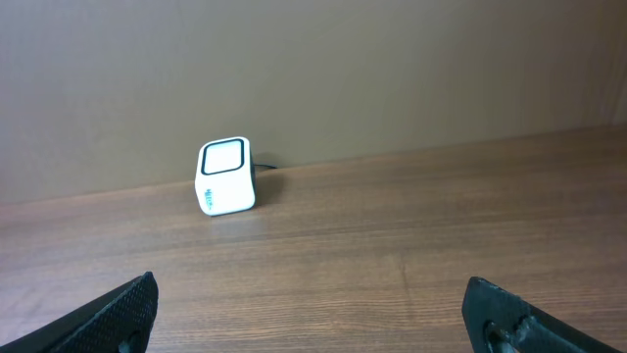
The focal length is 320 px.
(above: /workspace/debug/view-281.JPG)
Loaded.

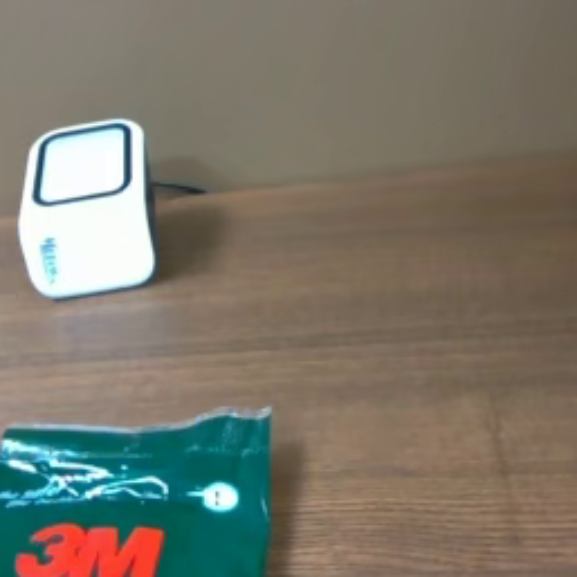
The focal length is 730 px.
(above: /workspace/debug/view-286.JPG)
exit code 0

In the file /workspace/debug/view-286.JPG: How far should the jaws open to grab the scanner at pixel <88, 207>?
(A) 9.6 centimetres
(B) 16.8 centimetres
(A)

